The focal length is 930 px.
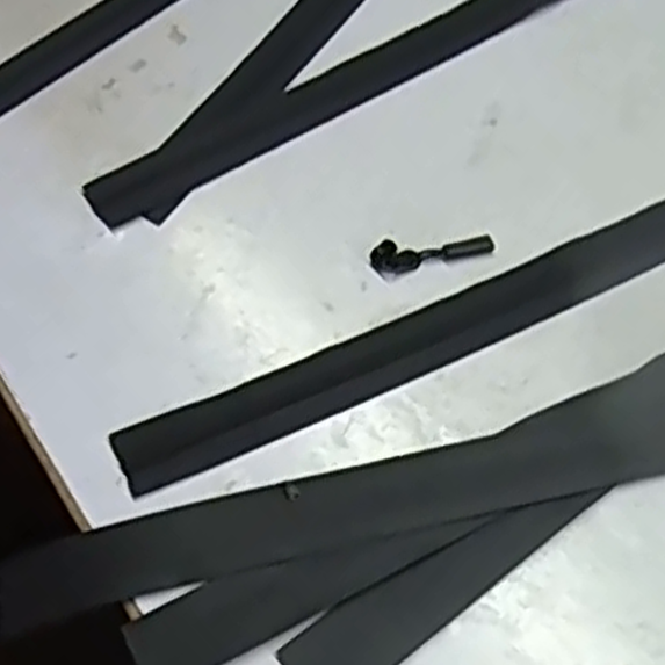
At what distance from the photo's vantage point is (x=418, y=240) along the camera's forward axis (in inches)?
17.18

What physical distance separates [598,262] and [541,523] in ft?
0.442

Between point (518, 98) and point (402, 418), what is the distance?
0.199 m

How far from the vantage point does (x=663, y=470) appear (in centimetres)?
38.4

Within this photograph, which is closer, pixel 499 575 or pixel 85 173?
pixel 499 575

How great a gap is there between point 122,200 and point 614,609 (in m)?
0.286

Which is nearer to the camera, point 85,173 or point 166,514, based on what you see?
point 166,514

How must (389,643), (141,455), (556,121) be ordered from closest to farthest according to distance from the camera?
(389,643), (141,455), (556,121)

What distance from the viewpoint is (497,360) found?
0.409 m

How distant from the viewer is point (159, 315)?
416 millimetres

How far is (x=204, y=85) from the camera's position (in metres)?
0.491

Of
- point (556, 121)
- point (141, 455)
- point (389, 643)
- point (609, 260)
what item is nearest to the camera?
point (389, 643)

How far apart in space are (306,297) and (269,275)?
0.021m

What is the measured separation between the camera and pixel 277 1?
1.693 ft

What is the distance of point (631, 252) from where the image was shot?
43.8cm

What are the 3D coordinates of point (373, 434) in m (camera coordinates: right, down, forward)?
(0.017, 0.043, 0.390)

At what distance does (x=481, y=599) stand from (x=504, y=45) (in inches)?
12.09

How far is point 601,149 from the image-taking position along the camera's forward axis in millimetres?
471

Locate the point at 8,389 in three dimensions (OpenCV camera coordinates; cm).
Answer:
(-13.9, 2.4, 40.2)

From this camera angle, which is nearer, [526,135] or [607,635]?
[607,635]

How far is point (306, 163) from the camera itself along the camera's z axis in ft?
1.523

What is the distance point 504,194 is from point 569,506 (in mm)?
161

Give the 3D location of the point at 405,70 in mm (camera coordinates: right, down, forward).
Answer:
(40, -144, 502)
